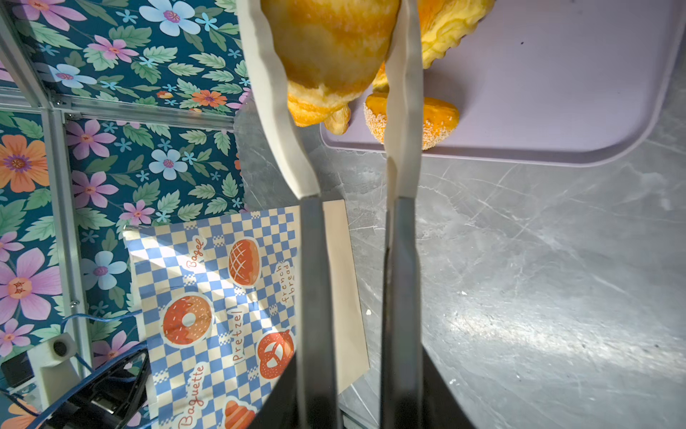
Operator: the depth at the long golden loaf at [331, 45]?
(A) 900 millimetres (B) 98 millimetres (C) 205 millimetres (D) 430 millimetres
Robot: B
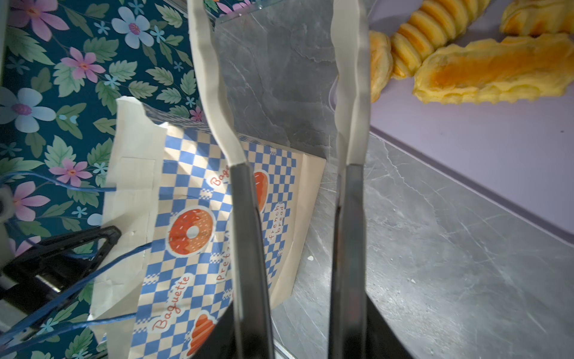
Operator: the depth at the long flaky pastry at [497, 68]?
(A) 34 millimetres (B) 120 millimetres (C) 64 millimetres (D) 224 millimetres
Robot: D
